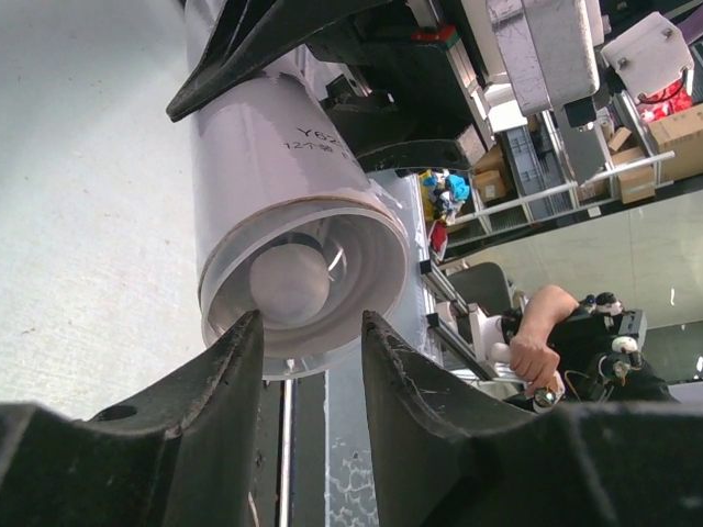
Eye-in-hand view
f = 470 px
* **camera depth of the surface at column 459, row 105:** 208 millimetres
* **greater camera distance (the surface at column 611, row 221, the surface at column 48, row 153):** the surface at column 611, row 221
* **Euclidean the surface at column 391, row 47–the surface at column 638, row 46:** 92 millimetres
